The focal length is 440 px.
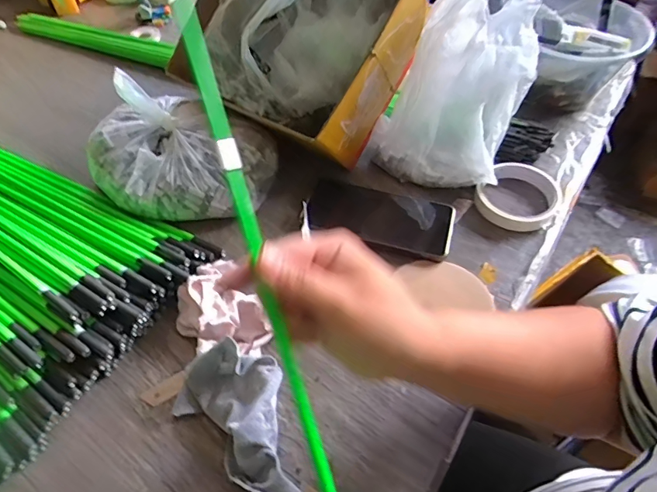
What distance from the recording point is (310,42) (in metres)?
0.481

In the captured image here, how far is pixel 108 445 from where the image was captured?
1.184 ft

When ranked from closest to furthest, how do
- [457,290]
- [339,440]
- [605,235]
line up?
1. [339,440]
2. [457,290]
3. [605,235]

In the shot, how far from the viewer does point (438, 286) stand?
45.7 cm

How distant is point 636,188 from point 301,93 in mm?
1378

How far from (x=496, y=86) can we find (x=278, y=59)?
249 millimetres

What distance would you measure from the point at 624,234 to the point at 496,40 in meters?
1.106

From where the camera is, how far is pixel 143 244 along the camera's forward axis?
45.1 centimetres

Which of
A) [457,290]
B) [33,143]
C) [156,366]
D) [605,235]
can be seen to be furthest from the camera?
[605,235]

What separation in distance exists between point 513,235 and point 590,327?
0.582 feet

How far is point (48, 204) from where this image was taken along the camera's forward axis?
18.96 inches

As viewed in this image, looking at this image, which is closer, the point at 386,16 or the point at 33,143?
the point at 386,16

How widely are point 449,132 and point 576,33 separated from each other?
19.7cm

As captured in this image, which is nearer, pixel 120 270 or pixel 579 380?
pixel 579 380

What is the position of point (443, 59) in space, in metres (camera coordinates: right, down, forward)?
(0.121, -0.198, 0.475)

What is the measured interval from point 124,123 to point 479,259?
419mm

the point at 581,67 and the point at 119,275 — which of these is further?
the point at 581,67

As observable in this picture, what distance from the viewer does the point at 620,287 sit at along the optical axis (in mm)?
835

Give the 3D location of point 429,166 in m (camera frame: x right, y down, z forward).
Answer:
(0.116, -0.093, 0.521)

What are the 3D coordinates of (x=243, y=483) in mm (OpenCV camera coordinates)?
(-64, 176, 329)

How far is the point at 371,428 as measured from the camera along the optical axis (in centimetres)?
37.2

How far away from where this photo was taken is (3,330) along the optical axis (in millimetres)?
383

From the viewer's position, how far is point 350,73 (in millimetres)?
460
